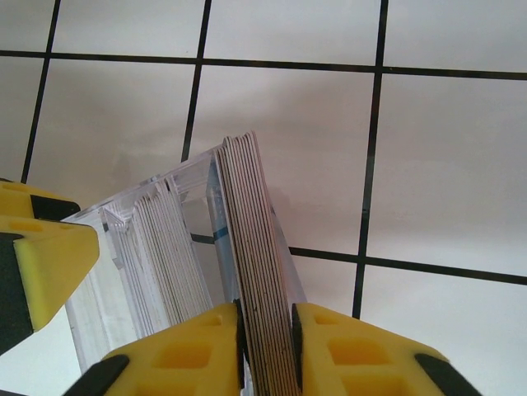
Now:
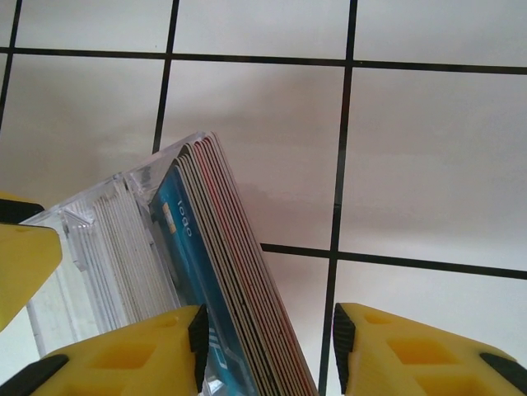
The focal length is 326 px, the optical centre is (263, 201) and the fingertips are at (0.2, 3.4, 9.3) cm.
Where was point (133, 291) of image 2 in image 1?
[174, 290]
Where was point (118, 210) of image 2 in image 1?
[159, 210]
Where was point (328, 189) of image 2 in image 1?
[356, 194]
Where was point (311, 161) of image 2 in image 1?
[340, 166]
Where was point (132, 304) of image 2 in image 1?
[173, 303]
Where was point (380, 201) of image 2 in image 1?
[407, 207]
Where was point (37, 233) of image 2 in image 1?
[78, 231]
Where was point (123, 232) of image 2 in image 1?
[165, 232]
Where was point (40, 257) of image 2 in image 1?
[81, 254]
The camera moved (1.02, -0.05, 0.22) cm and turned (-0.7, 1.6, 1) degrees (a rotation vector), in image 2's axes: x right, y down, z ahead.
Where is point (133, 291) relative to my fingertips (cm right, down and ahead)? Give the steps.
Same point in image 1: (174, 290)
Lens distortion: small
Corrected for the turn = (174, 290) rotated by (0.7, -1.6, -1) degrees = (166, 288)
Disparity in x = 166 − 133 = 33 px
Pixels from centre = 166 − 263 = -97 px
Depth = (focal length × move right − pixels from centre × move ahead) / disparity = (326 × 1.02 − (-97) × 0.22) / 33 = (332.52 − (-21.34)) / 33 = 353.86 / 33 = 10.7 cm
Right of the camera = (x − centre x) × depth / focal length = (133 − 263) × 10.7 / 326 = -4.3 cm
Down from the camera = (y − centre y) × depth / focal length = (291 − 201) × 10.7 / 326 = 3.0 cm
Offset = (right, down, depth) − fingertips = (-4.3, 3.0, 10.7) − (0.2, 3.4, 9.3) = (-4.5, -0.4, 1.4) cm
Between the fingers? maybe
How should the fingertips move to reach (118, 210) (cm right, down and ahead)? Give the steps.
Same point in image 1: (159, 210)
Lens distortion: small
Corrected for the turn = (159, 210) rotated by (0.7, -1.6, -1) degrees = (149, 208)
Disparity in x = 149 − 118 = 31 px
Pixels from centre = 149 − 263 = -114 px
Depth = (focal length × move right − pixels from centre × move ahead) / disparity = (326 × 1.02 − (-114) × 0.22) / 31 = (332.52 − (-25.08)) / 31 = 357.6 / 31 = 11.5 cm
Right of the camera = (x − centre x) × depth / focal length = (118 − 263) × 11.5 / 326 = -5.1 cm
Down from the camera = (y − centre y) × depth / focal length = (210 − 201) × 11.5 / 326 = 0.3 cm
Offset = (right, down, depth) − fingertips = (-5.1, 0.3, 11.5) − (0.2, 3.4, 9.3) = (-5.3, -3.1, 2.2) cm
Between the fingers? no
